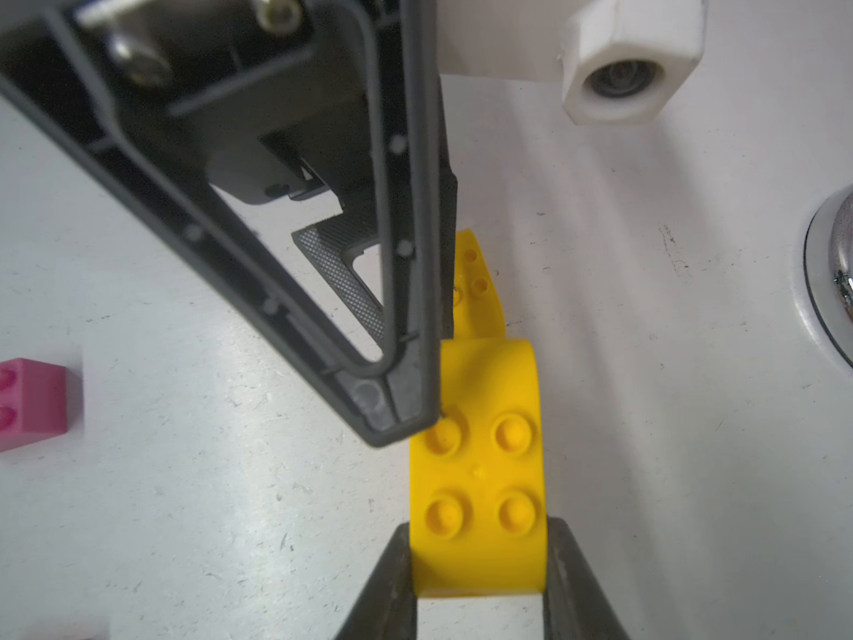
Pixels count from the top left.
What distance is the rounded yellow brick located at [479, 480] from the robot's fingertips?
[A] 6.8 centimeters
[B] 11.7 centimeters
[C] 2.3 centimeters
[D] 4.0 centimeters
C
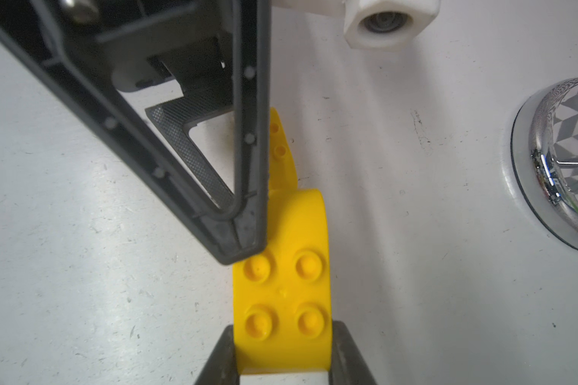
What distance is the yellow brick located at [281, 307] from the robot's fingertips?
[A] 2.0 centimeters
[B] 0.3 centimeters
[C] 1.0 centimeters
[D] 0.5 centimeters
A
